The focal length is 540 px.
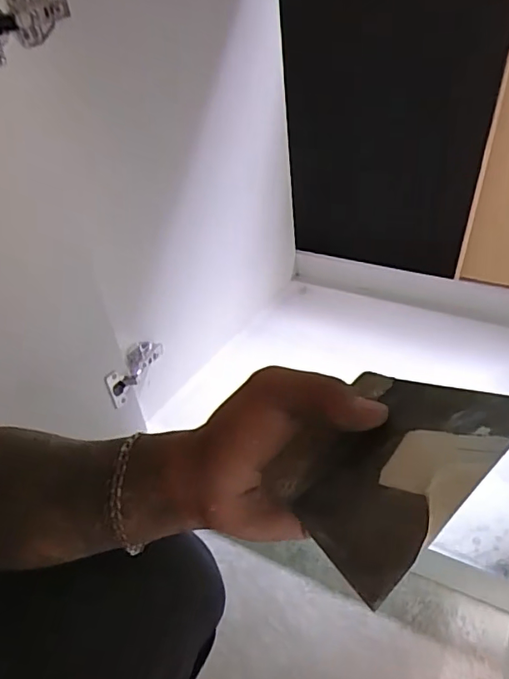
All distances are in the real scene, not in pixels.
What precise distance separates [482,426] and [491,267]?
1475 millimetres

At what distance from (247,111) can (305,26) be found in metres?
0.22

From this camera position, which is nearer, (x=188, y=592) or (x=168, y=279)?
(x=188, y=592)

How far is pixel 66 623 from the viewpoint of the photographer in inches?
15.49

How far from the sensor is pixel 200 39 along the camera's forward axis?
0.82 metres

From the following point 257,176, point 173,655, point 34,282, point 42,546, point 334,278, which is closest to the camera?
point 42,546

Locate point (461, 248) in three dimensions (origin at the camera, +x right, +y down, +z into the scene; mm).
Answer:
(571, -242, 1490)

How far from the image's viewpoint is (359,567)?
205 millimetres

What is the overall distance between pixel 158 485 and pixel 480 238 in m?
1.48

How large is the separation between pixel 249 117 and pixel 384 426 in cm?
115.3

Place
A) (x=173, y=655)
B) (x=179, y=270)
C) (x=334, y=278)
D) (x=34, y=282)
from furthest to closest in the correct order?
(x=179, y=270), (x=334, y=278), (x=34, y=282), (x=173, y=655)

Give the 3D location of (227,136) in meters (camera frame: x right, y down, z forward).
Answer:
(-0.057, -0.457, 1.333)

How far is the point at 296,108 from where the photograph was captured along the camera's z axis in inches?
58.60

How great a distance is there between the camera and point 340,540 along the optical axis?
0.22 meters

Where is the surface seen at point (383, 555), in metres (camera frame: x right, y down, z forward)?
(0.052, 0.086, 0.204)

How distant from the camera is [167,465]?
30.4 centimetres

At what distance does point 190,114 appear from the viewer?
941mm

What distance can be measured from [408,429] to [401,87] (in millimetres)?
1223

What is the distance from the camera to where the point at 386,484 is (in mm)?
232

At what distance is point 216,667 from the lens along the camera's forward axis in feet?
2.12

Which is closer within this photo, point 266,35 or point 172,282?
point 266,35

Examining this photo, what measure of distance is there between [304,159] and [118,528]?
152.1cm

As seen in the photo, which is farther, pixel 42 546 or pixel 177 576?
pixel 177 576
